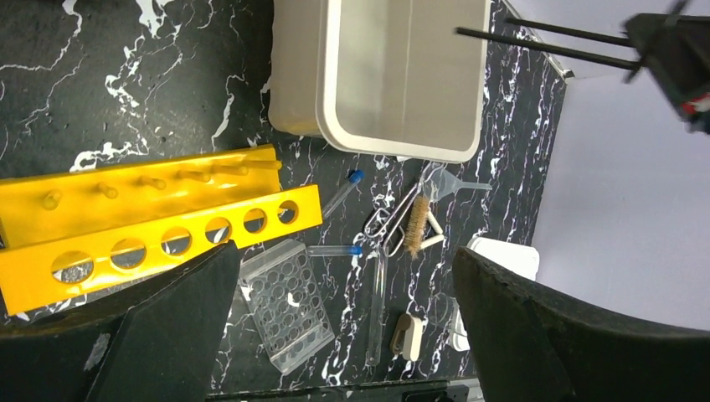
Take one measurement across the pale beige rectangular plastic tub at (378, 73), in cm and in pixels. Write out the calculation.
Physical span ≈ 22.8 cm
Opposite edges: (272, 71), (483, 81)
Apparent span = sqrt((483 - 272)^2 + (81 - 71)^2) = 211 px
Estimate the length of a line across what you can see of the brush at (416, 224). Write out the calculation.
Physical span ≈ 9.0 cm
Opposite edges: (410, 252), (423, 195)
Apparent span = sqrt((423 - 410)^2 + (252 - 195)^2) = 58 px
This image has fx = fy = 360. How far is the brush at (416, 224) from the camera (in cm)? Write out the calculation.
Depth = focal length * physical span / apparent span = 360 * 9.0 / 58 = 55.9 cm
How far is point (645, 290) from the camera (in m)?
0.700
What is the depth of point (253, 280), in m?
0.385
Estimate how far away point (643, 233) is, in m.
0.725
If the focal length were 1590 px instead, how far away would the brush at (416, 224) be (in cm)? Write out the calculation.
Depth = focal length * physical span / apparent span = 1590 * 9.0 / 58 = 246.7 cm
